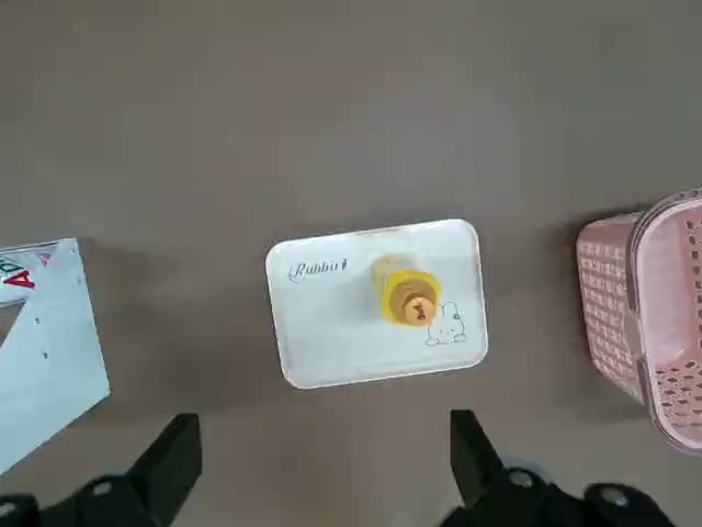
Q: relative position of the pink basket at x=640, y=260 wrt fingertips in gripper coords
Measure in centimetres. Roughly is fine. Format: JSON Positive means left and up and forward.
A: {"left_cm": -31, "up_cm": 3, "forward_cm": 30}
